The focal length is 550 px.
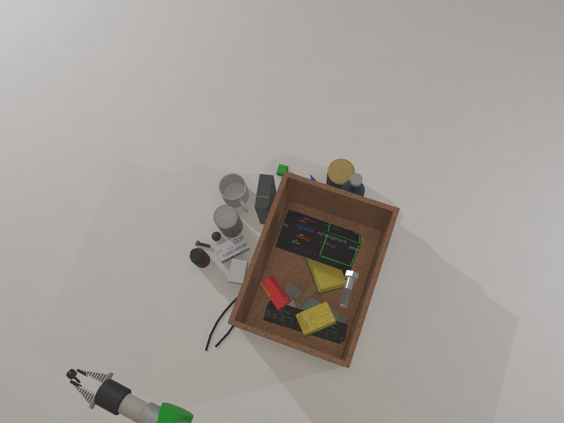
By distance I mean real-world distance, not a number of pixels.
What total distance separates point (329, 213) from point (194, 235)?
1.289 ft

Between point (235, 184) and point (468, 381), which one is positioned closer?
point (468, 381)

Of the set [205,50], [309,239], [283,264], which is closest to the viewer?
[309,239]

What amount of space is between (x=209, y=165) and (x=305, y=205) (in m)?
0.31

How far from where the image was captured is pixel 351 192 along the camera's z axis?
136.0cm

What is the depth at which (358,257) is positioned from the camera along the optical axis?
5.040 feet

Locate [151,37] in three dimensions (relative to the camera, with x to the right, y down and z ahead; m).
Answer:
(-0.414, -0.556, 1.749)

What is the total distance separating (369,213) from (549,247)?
52.8 cm

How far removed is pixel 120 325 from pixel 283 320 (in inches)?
18.71

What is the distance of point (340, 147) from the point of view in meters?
1.62

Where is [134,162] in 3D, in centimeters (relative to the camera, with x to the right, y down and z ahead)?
(-44.2, -14.7, 164.3)

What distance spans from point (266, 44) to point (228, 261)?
692 mm

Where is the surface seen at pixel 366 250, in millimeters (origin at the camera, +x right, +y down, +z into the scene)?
(236, 110, 1540)

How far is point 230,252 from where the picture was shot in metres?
1.53

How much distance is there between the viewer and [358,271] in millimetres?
1526

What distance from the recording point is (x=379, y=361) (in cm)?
146.6

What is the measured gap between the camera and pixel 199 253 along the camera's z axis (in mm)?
1461

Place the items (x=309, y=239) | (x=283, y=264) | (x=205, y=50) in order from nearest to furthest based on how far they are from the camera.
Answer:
(x=309, y=239) < (x=283, y=264) < (x=205, y=50)

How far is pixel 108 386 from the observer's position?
1.33 meters

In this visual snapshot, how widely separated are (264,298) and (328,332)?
0.22 meters

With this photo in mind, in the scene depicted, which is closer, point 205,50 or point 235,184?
point 235,184

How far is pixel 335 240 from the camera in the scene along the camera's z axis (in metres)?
1.35

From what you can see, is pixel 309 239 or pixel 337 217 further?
pixel 337 217
